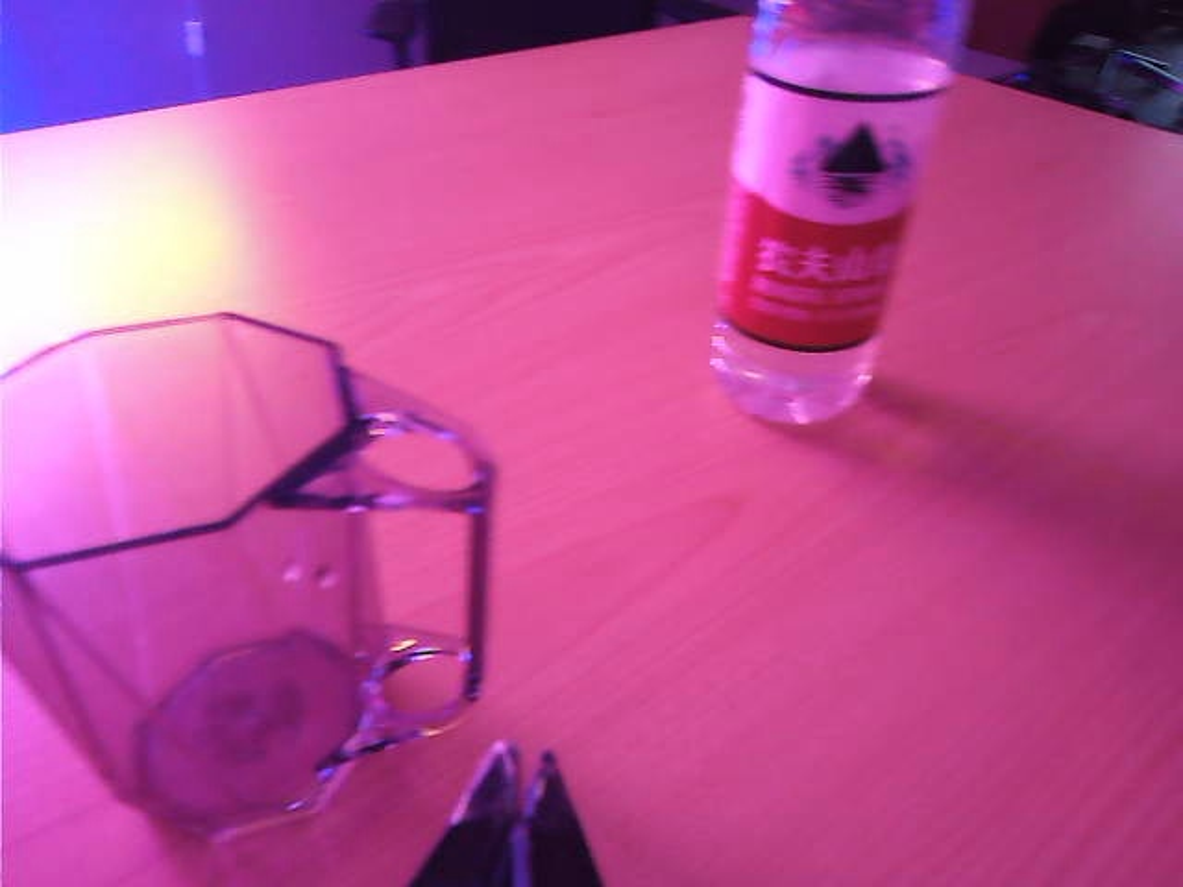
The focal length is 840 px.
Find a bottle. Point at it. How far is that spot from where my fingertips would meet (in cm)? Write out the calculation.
Where the fingertips would meet: pixel (525, 782), depth ~ 9.5 cm
Bottle: pixel (847, 78), depth ~ 25.3 cm
Forward = object depth - fingertip depth = 25.3 - 9.5 = 15.8 cm
Right of the fingertips ~ 8.1 cm
Down from the fingertips ~ -14.8 cm
Total distance = sqrt(forward**2 + right**2 + down**2) = sqrt(15.8**2 + 8.1**2 + (-14.8)**2) = 23.1 cm
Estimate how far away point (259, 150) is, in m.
0.564
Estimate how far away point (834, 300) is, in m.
0.300
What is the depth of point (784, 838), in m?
0.206
